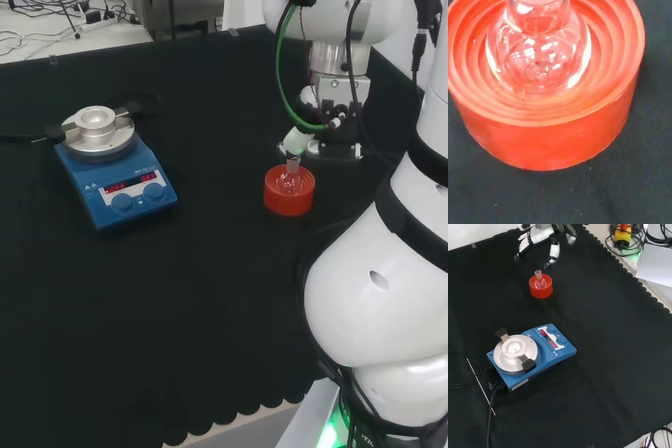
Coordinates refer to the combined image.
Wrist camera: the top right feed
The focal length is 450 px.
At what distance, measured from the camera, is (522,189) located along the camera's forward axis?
22.3cm

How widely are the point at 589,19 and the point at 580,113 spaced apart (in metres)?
0.061

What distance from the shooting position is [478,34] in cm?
22.4

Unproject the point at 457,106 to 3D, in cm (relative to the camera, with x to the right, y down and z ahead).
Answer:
(-4.8, -0.3, 20.8)

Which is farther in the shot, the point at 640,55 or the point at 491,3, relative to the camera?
the point at 491,3

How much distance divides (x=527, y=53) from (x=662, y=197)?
92mm

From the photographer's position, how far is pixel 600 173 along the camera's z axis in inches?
8.90

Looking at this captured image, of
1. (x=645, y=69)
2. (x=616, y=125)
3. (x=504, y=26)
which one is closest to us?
(x=504, y=26)

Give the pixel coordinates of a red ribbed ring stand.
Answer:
[543, 119]

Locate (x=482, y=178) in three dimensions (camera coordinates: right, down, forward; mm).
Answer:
(-39, 33, 226)

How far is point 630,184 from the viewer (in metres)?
0.223

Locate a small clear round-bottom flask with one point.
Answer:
[537,38]

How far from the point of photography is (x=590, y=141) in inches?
8.34

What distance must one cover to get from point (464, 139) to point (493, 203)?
1.52 inches

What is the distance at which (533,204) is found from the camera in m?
0.219

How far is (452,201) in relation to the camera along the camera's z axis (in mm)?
220

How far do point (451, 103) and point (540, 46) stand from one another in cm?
7.5

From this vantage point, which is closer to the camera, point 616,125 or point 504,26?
point 504,26

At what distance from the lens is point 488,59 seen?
212mm
